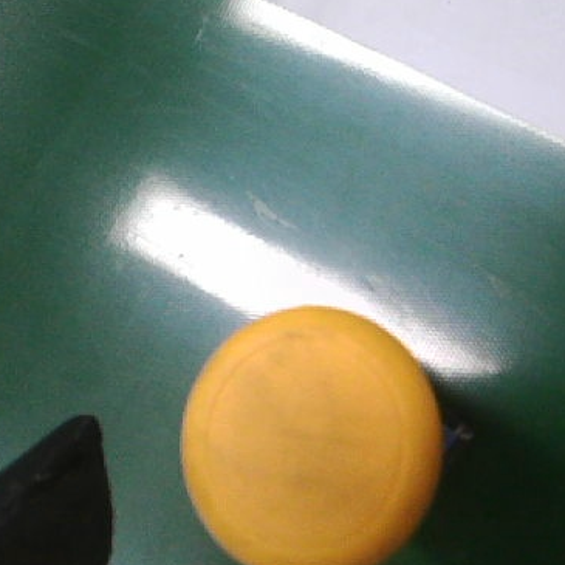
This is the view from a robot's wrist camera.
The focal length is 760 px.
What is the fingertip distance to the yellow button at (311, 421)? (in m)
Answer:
It measures 0.012 m.
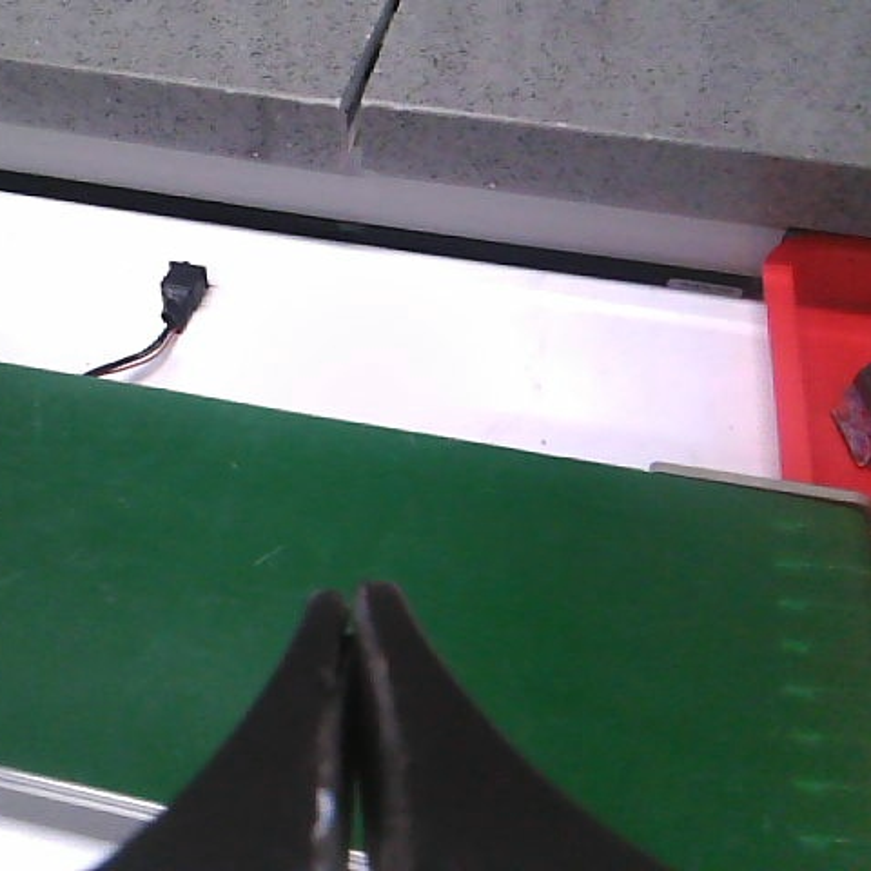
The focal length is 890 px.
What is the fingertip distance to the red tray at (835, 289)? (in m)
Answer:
It measures 0.427 m.
